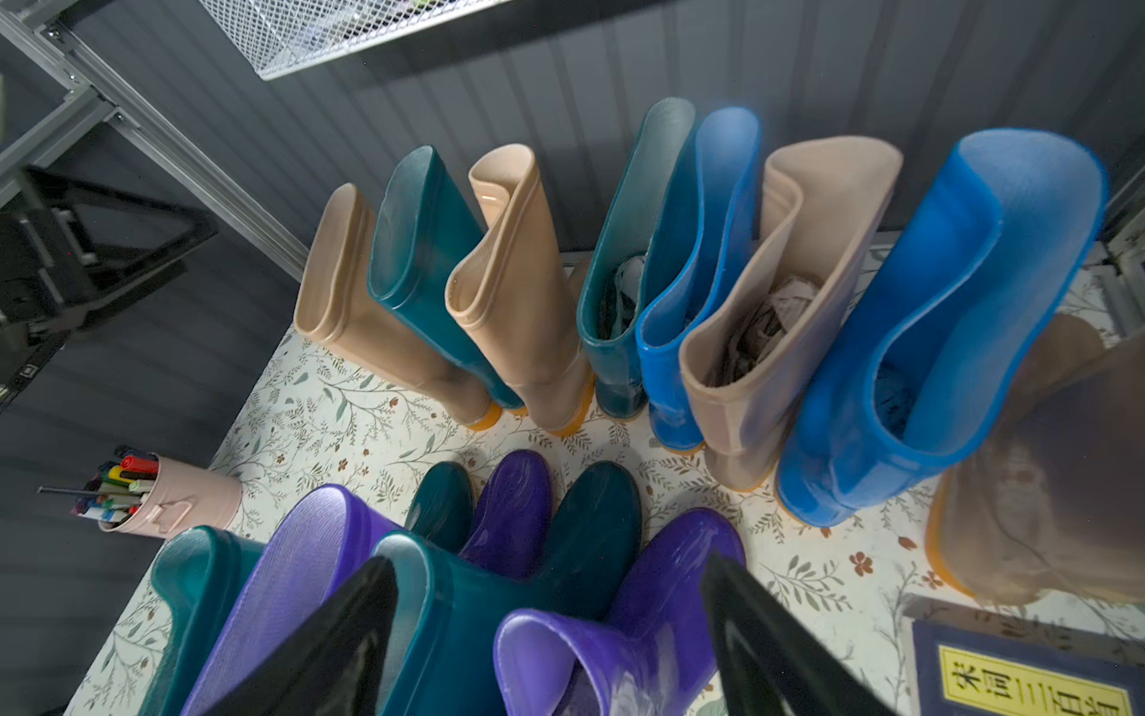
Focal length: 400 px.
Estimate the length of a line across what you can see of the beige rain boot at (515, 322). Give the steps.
True size ≈ 25.8 cm
Opposite edges: (473, 166), (545, 429)
Size in pixels = √((545 - 473)² + (429 - 166)²) = 273 px
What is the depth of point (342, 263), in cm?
33.0
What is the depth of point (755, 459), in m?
0.33
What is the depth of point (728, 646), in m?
0.09
